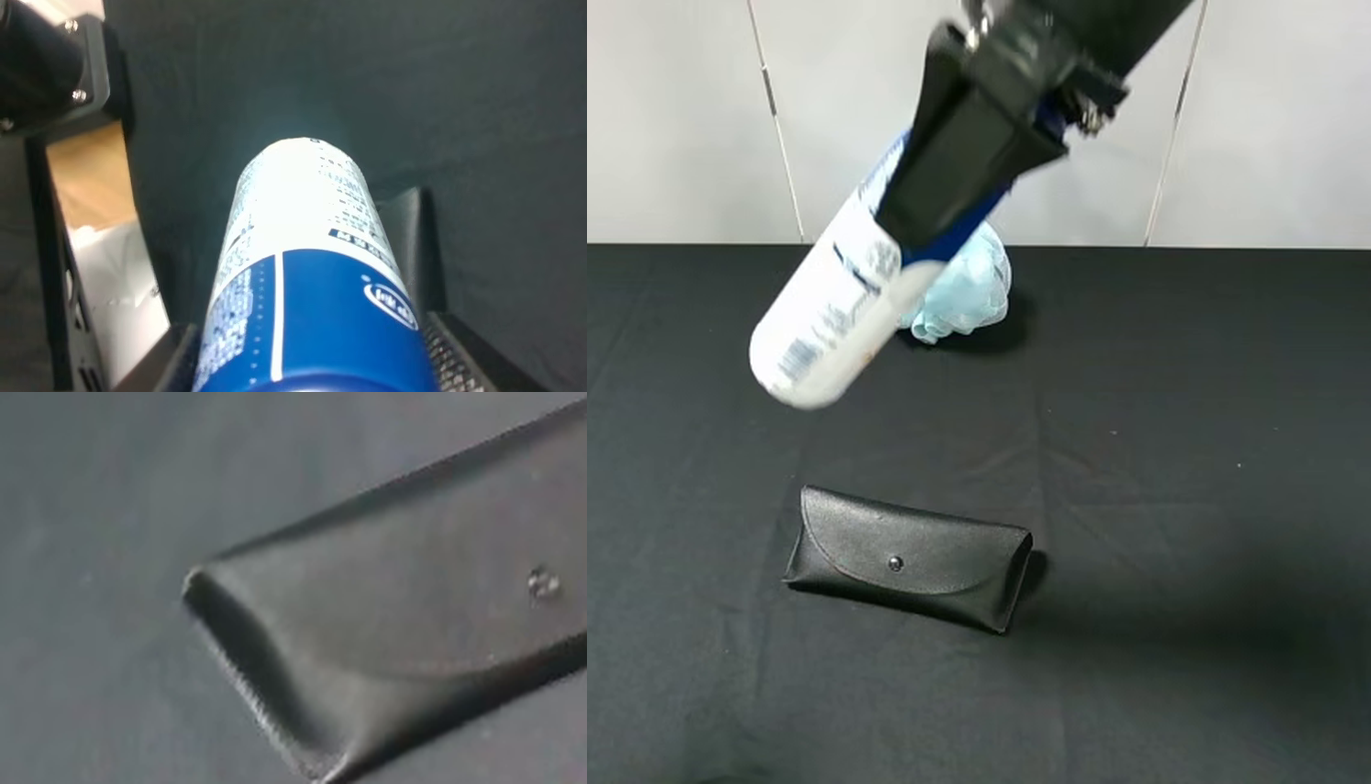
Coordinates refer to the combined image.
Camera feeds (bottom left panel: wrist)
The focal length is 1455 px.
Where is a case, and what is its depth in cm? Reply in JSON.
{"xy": [496, 595], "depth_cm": 41.7}
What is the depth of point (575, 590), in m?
0.421
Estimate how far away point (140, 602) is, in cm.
45.3
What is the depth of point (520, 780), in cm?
42.2
